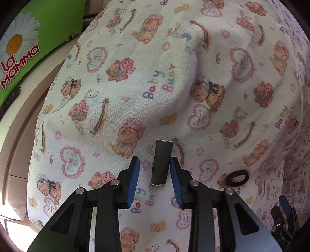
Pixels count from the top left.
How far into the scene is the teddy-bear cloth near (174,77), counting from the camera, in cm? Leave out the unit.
9.6

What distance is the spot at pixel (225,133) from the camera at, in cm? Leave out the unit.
11.9

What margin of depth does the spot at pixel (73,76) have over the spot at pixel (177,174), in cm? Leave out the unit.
3.0

